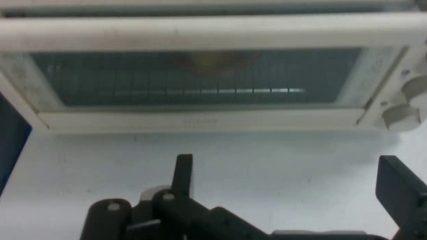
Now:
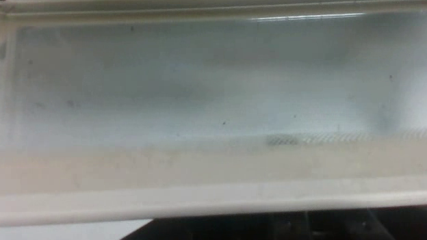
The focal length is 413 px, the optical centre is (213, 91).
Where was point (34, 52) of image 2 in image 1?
[68, 151]
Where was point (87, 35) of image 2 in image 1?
[103, 140]
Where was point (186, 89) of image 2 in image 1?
[165, 179]
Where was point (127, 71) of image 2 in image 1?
[127, 165]
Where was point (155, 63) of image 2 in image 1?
[146, 160]
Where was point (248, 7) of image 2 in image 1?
[207, 126]
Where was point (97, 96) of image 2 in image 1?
[106, 182]
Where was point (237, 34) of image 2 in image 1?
[202, 141]
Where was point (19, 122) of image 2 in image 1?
[54, 198]
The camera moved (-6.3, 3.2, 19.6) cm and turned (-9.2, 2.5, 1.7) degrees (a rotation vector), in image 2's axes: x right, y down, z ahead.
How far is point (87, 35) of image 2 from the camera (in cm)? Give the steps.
Same point in image 1: (103, 140)
Lens distortion: small
Without the rotation = (103, 140) rotated by (9.2, -2.5, -1.7) degrees = (85, 77)
Shift in y = 77 − 35 = 42 px
Pixels from centre = 77 − 91 = -14 px
Depth = (focal length × move down − pixels from centre × move ahead) ÷ shift = (413 × 3.2 − (-14) × 19.6) ÷ 42 = (1321.6 − (-274.4)) ÷ 42 = 1596 ÷ 42 = 38.0 cm
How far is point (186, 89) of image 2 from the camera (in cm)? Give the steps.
Same point in image 1: (165, 179)
Lens distortion: small
Without the rotation = (165, 179) rotated by (9.2, -2.5, -1.7) degrees = (149, 113)
Shift in x = 149 − 186 = -37 px
Pixels from centre = 149 − 213 = -64 px
Depth = (focal length × move right − pixels from centre × move ahead) ÷ shift = (413 × (-6.3) − (-64) × 19.6) ÷ (-37) = (-2601.9 − (-1254.4)) ÷ (-37) = -1347.5 ÷ (-37) = 36.4 cm
